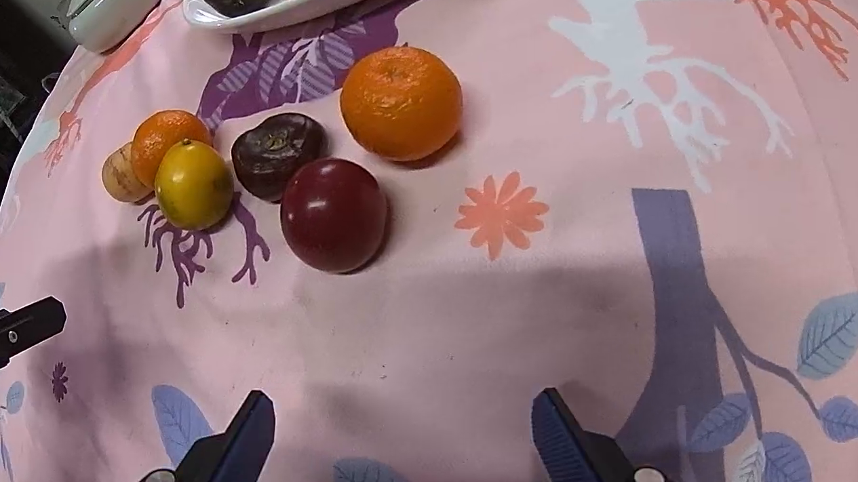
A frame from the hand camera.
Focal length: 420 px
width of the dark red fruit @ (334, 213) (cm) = 3.7
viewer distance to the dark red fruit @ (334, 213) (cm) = 13.5
